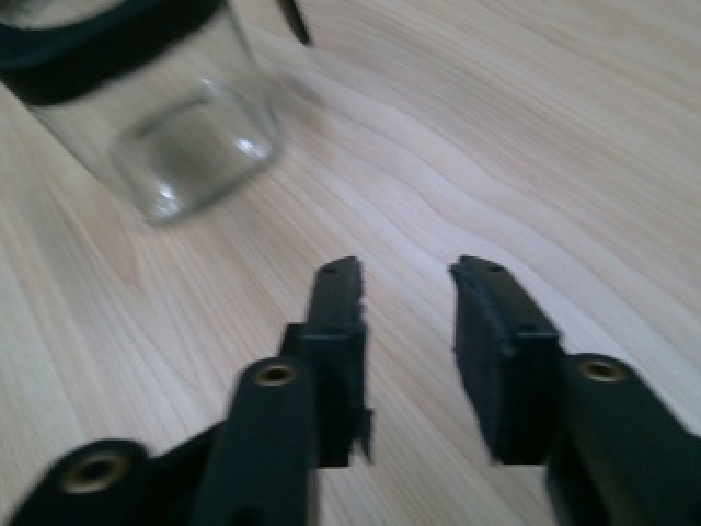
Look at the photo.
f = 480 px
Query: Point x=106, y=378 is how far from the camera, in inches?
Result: It's about 6.8 in away.
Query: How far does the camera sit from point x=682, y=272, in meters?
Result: About 0.157 m from the camera.
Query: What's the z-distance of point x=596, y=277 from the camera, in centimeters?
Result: 16.1 cm, roughly.
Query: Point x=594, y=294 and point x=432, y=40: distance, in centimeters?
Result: Close to 14.8 cm.
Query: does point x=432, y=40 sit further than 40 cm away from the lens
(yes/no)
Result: No.
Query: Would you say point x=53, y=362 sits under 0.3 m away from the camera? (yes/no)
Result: Yes.
